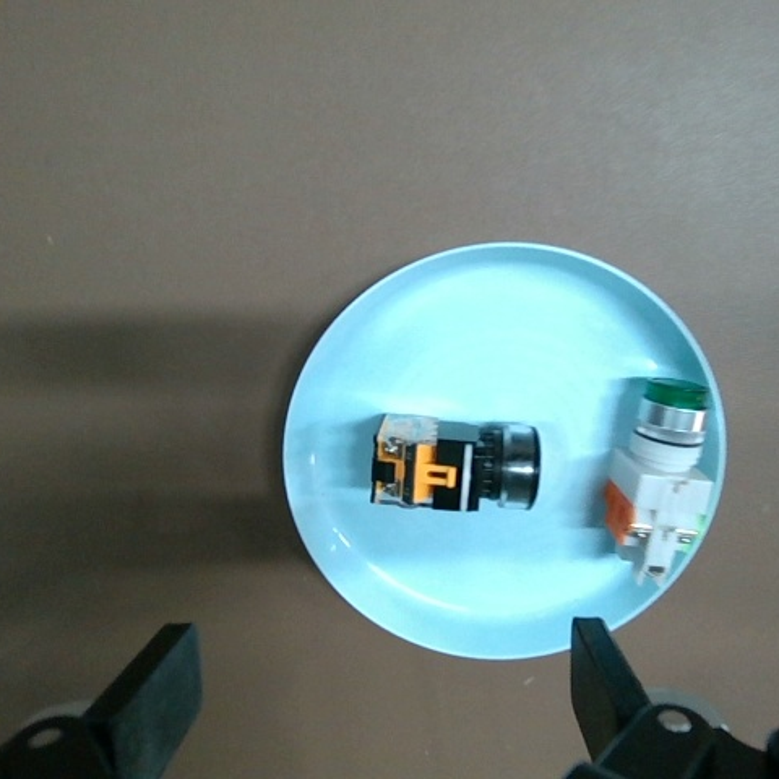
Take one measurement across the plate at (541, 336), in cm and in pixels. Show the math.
Physical span ≈ 18.4 cm
Edges: (503, 244), (503, 658)
Span in the image = 658 - 244 = 414 px
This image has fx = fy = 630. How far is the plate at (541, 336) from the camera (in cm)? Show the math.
Distance from the camera = focal length * physical span / span in the image = 630 * 18.4 / 414 = 28.0 cm
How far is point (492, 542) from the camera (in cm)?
28.9
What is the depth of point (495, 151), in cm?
25.0
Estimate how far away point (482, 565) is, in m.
0.291
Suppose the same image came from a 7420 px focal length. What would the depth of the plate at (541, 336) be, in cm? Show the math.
Distance from the camera = focal length * physical span / span in the image = 7420 * 18.4 / 414 = 329.8 cm
